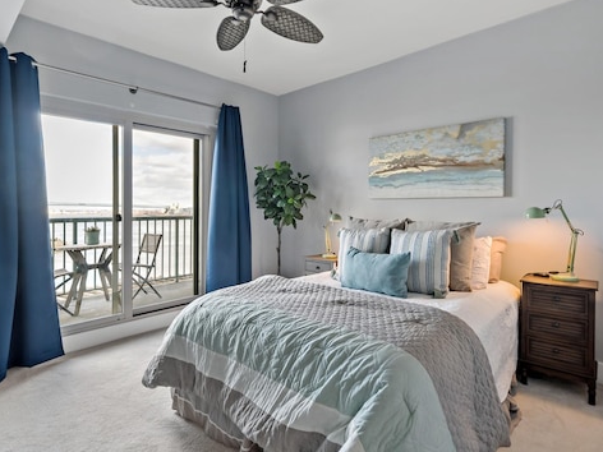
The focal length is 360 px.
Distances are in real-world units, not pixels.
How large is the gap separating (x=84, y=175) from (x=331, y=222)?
249 cm

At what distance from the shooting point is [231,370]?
1.82 meters

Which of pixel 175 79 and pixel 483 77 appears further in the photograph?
pixel 175 79

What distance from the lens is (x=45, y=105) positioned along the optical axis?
3.06 metres

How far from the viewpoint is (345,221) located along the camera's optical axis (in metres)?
3.99

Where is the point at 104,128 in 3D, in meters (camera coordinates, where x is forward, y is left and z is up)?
(3.50, 1.84, 0.92)

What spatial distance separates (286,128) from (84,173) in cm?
230

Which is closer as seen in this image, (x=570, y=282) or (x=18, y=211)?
(x=570, y=282)

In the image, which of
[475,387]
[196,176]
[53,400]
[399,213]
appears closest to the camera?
[475,387]

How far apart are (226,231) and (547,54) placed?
3.36 metres

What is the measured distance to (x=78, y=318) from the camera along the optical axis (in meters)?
3.45

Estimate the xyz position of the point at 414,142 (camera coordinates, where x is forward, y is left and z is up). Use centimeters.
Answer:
(330, -107, 79)

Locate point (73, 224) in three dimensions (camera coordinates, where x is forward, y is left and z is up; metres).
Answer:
(3.78, 2.26, 0.03)

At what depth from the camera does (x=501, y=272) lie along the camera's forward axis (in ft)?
9.29

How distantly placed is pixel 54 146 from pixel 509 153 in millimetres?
3831

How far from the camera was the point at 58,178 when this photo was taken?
334cm

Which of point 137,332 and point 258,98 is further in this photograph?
point 258,98

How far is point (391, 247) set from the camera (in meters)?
2.66

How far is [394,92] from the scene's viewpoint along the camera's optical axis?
11.5 feet

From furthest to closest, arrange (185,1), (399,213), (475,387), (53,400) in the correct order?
(399,213), (53,400), (185,1), (475,387)

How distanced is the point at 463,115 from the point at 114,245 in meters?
3.42

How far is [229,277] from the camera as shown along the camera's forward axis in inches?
162

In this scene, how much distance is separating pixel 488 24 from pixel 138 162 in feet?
11.3
